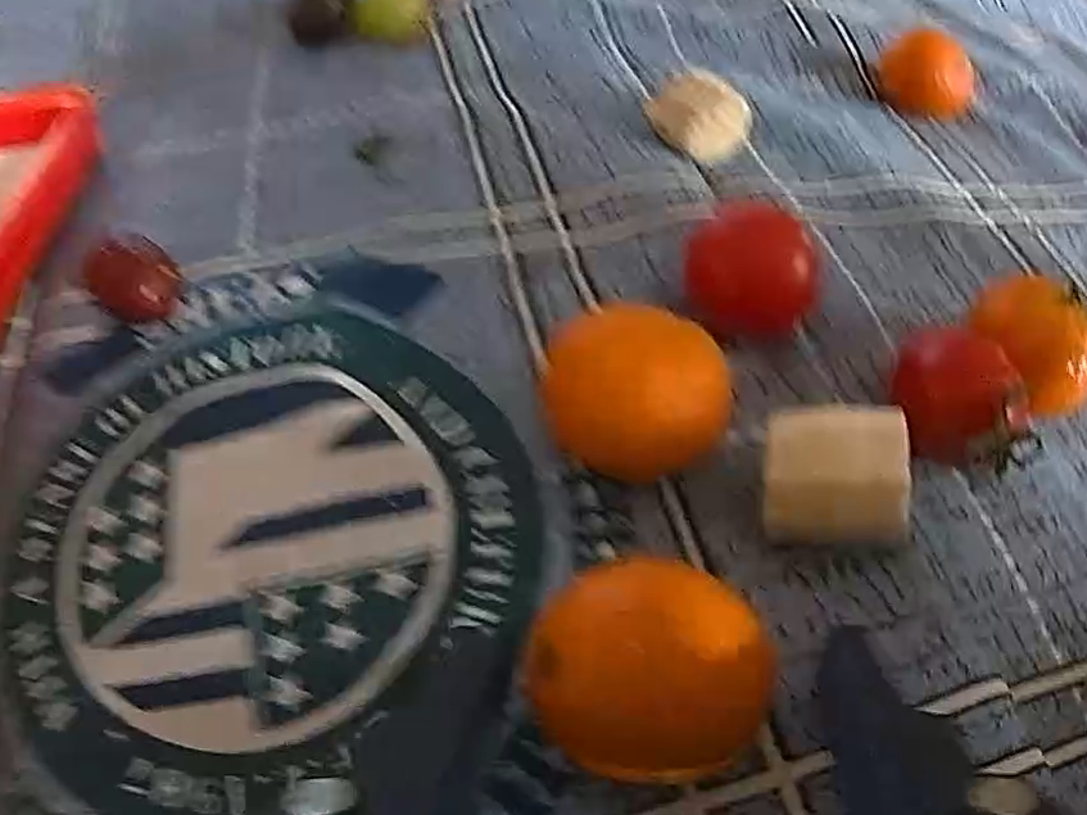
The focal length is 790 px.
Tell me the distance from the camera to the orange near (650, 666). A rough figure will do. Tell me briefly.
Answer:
Around 102 mm.
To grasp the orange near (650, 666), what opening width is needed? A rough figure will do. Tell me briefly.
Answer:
Roughly 35 mm.
